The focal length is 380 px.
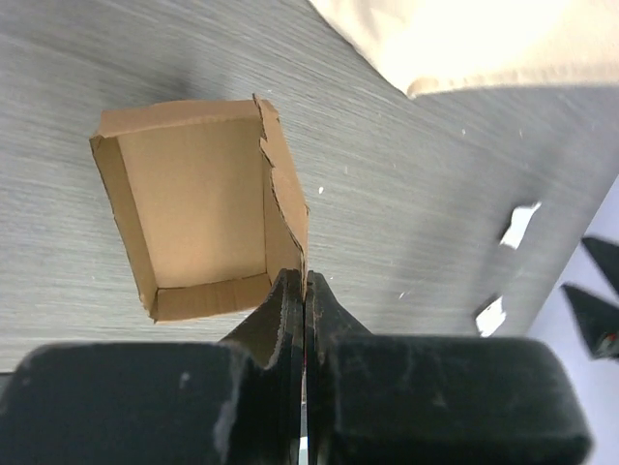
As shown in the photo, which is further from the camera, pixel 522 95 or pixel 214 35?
pixel 522 95

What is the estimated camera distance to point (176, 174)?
0.704 ft

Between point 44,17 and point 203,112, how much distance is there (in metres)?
0.119

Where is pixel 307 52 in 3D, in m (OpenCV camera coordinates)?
(-0.002, -0.136, 0.282)

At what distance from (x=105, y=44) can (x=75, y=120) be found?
4.9cm

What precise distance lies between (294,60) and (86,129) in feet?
0.491

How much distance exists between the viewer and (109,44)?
8.82 inches

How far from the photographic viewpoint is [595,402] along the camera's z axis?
2.004ft

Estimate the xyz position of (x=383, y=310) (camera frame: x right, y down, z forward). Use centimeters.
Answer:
(8.5, 8.8, 44.3)

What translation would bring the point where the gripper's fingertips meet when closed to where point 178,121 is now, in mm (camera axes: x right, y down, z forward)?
(-56, -69, 20)

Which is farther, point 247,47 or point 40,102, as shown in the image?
point 247,47

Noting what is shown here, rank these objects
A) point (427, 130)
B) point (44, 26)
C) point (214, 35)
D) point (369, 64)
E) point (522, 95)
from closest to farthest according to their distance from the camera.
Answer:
point (44, 26), point (214, 35), point (369, 64), point (427, 130), point (522, 95)

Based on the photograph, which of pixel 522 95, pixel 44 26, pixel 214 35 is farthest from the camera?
pixel 522 95

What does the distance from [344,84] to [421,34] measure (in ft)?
0.250

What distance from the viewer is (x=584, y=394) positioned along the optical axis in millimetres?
626

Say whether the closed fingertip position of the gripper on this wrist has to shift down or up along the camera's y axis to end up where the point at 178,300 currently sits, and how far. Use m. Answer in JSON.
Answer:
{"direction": "down", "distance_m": 0.025}

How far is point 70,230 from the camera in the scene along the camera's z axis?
254mm

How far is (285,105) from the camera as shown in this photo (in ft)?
0.954

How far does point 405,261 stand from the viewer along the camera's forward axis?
16.83 inches

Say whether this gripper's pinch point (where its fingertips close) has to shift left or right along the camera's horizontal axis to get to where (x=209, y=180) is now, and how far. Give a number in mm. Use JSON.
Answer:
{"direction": "left", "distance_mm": 56}

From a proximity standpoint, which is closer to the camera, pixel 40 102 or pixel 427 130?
pixel 40 102

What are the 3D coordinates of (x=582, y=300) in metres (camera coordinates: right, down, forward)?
(0.312, 0.076, 0.430)

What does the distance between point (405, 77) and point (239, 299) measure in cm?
21.7

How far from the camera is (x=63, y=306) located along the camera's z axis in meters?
0.271

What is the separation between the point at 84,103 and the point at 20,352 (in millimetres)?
183

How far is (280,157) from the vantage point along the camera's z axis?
6.38 inches

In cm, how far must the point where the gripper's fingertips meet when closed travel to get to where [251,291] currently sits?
11.8
